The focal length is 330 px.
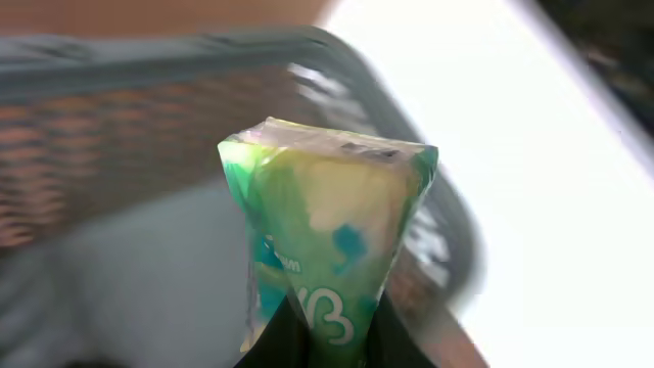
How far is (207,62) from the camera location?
0.916 feet

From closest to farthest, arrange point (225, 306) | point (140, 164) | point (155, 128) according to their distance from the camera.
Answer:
1. point (155, 128)
2. point (140, 164)
3. point (225, 306)

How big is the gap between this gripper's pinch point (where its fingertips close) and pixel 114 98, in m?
0.247

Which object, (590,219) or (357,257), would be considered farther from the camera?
(590,219)

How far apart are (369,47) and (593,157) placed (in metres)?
0.366

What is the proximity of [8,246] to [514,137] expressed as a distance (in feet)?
1.957

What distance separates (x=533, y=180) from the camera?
447 mm

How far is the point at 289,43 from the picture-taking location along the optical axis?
32.5 cm

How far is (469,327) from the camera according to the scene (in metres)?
0.615

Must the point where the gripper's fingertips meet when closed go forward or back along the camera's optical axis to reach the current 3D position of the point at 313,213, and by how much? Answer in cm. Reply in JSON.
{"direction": "back", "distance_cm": 1.8}

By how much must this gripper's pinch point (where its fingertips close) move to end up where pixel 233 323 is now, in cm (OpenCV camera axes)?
(-11.7, 13.7, 31.1)

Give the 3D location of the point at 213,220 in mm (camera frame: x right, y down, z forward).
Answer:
(-158, 48, 451)

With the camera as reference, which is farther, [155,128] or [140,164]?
[140,164]

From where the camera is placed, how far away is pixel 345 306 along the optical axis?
7.7cm

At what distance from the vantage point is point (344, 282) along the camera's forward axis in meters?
0.078

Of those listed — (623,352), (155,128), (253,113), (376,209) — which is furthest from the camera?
(623,352)

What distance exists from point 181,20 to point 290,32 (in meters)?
0.195

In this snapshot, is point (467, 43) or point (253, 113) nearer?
point (253, 113)

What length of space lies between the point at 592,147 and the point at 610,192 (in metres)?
0.058

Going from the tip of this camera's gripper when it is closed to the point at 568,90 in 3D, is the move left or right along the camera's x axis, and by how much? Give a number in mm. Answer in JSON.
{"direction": "right", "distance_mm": 287}

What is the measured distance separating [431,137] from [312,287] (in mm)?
504

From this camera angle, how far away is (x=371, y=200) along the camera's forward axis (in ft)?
0.241

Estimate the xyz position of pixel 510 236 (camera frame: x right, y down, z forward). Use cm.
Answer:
(27.4, 7.8, 49.8)

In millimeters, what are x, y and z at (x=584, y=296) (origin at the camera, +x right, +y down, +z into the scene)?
(350, 154, 451)

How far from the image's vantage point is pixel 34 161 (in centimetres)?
25.7

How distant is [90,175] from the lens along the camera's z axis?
0.308m

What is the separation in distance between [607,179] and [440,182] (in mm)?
220
